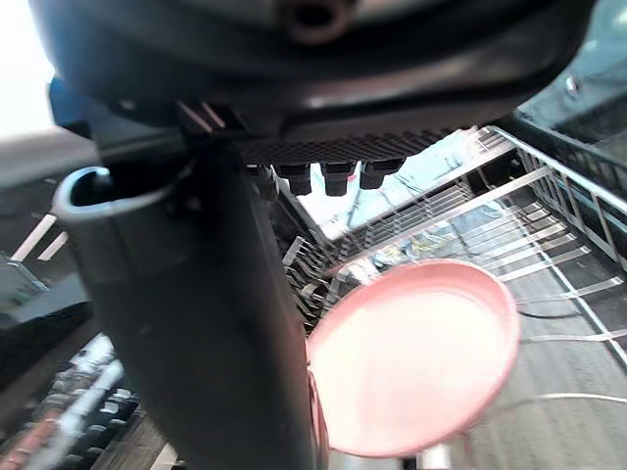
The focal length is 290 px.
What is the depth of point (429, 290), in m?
0.305
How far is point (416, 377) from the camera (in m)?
0.250
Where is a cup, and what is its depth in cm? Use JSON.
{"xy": [411, 353], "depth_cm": 27.0}
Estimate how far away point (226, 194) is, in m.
0.054
